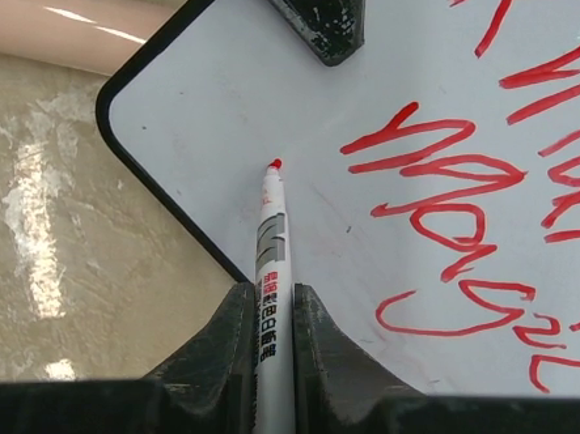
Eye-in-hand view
The range from the camera to the marker @ column 272, row 256 is 14.6 cm.
Out of the surface at column 430, row 283 and the surface at column 297, row 25, closest to the camera is the surface at column 297, row 25.
In camera coordinates, the surface at column 254, row 166 has a depth of 19.8 cm.
The surface at column 254, row 166 and the marker @ column 272, row 256 sit about 6.1 cm from each other.
The surface at column 296, row 382 sits 10.7 cm from the camera.
As far as I can tell, the surface at column 550, row 263 is 19.5 cm from the camera.
Between the surface at column 369, row 198 and the surface at column 300, row 395, the one more in the foreground is the surface at column 300, row 395.
